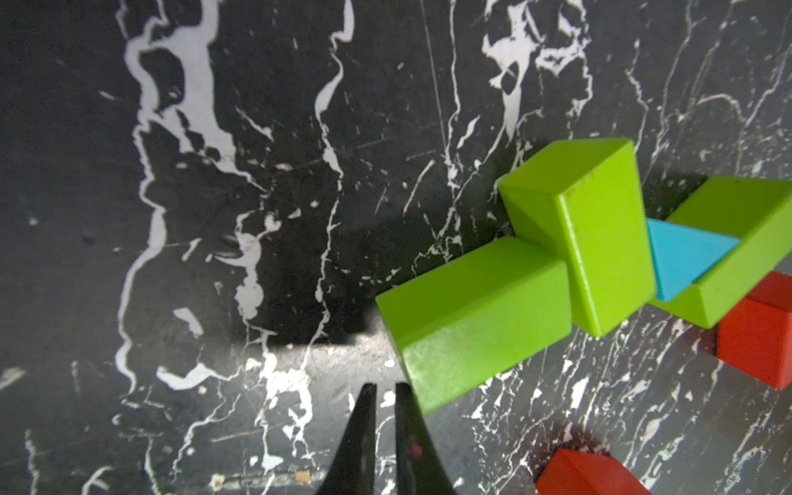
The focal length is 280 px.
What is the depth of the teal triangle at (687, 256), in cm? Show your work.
Real size ≈ 2.3 cm
Edges: (679, 292), (694, 228)
Apparent size = √((694 - 679)² + (292 - 228)²) = 66 px
Distance = focal length × real size / apparent size = 280 × 2.3 / 66 = 9.8 cm
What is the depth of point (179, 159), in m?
0.076
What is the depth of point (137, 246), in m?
0.079
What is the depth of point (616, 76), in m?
0.103
